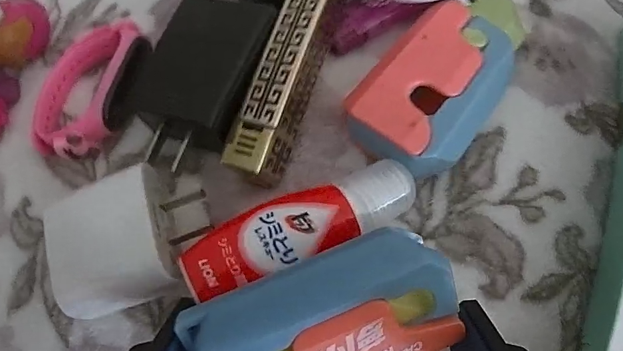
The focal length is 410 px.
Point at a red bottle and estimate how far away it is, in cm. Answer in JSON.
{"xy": [289, 238], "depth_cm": 11.6}
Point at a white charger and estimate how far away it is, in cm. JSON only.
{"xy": [104, 250], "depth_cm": 11.3}
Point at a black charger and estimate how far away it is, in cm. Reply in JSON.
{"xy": [197, 72], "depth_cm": 13.0}
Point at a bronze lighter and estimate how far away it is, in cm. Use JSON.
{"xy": [284, 77], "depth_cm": 12.9}
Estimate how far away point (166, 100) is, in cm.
12.9
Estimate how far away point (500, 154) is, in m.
0.14
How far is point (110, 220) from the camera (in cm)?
11.6
